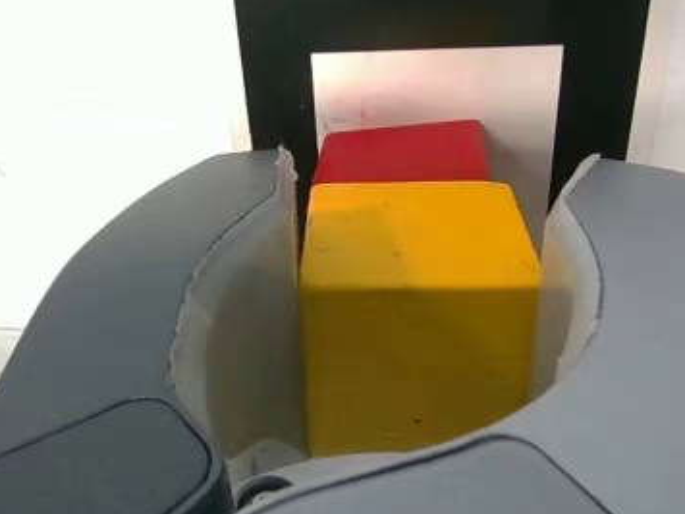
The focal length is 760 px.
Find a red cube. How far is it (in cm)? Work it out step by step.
Pixel: (400, 155)
Opposite edges: (320, 154), (486, 150)
Apparent span = sqrt((486 - 320)^2 + (154 - 150)^2) = 166 px
Physical span: about 4.0 cm
Distance = focal length * physical span / apparent span = 760 * 4.0 / 166 = 18.3 cm
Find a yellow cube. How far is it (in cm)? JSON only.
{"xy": [419, 314], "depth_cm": 12.1}
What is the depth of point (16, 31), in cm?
19.8
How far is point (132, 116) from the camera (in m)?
0.206
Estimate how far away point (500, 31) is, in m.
0.180
